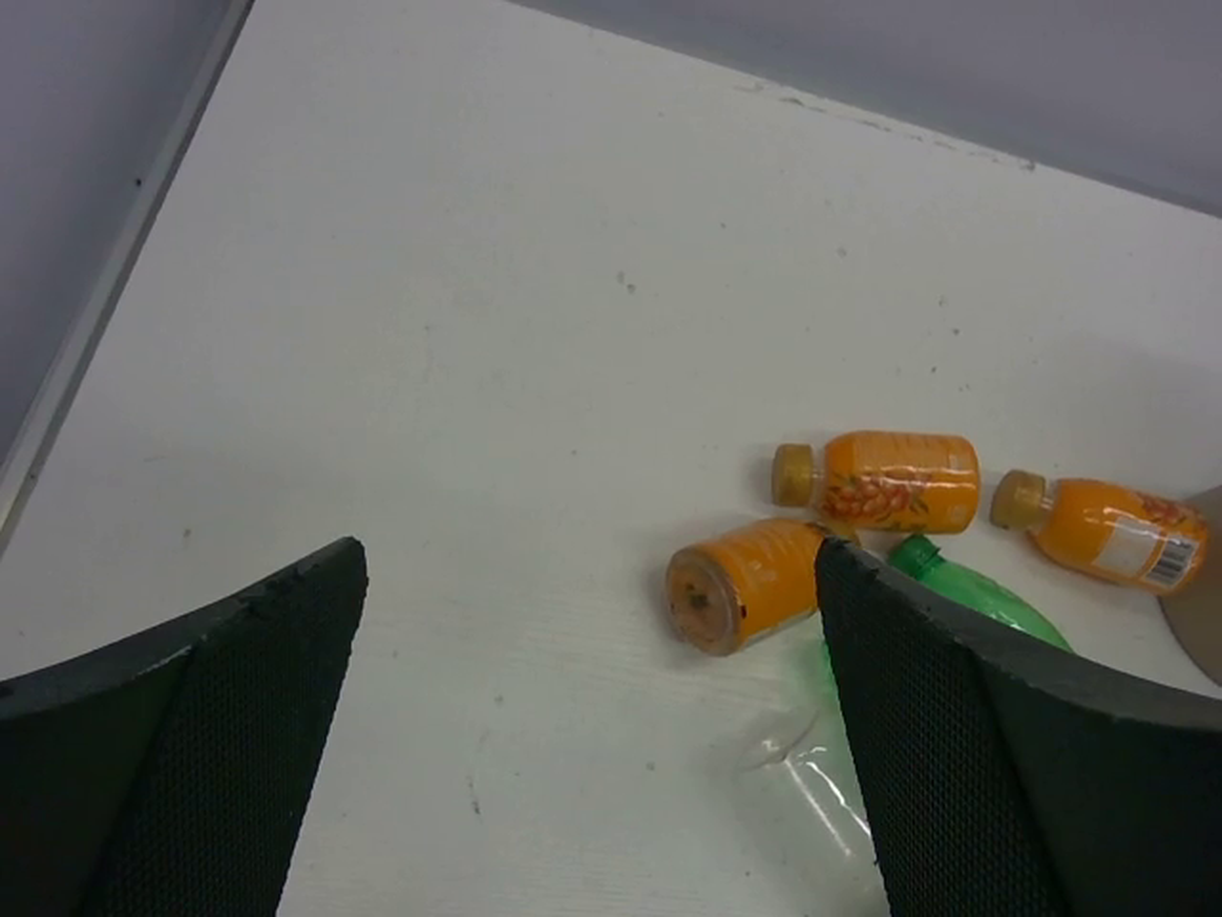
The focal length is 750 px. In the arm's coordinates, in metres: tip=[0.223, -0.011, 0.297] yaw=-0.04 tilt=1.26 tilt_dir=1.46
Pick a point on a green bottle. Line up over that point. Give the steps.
Green bottle: at (919, 558)
Spot straight below the gripper: (485, 713)
Offset right in the image ≈ 0.264 m
Offset up in the image ≈ 0.096 m
Image right, in the arm's axes = (cos(yaw), sin(yaw)) = (cos(-0.04), sin(-0.04)) = (0.999, -0.040)
Image up, in the arm's axes = (-sin(yaw), cos(yaw)) = (0.040, 0.999)
Move = offset right × image right + offset up × image up = 0.264 × (0.999, -0.040) + 0.096 × (0.040, 0.999) = (0.268, 0.085) m
New position = tip + move = (0.223, -0.011) + (0.268, 0.085) = (0.491, 0.074) m
Distance to move = √(0.268² + 0.085²) = 0.281 m
Lined up before the move (within 0.02 m)? 0.281 ≥ 0.02, so no
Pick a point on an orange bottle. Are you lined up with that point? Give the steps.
Orange bottle: at (739, 583)
Spot straight below the gripper: (485, 713)
Offset right in the image ≈ 0.122 m
Offset up in the image ≈ 0.060 m
Image right, in the arm's axes = (cos(yaw), sin(yaw)) = (cos(-0.04), sin(-0.04)) = (0.999, -0.040)
Image up, in the arm's axes = (-sin(yaw), cos(yaw)) = (0.040, 0.999)
Move = offset right × image right + offset up × image up = 0.122 × (0.999, -0.040) + 0.060 × (0.040, 0.999) = (0.124, 0.055) m
New position = tip + move = (0.223, -0.011) + (0.124, 0.055) = (0.347, 0.044) m
Distance to move = √(0.124² + 0.055²) = 0.136 m
Lined up (within 0.02 m)? 0.136 ≥ 0.02, so no
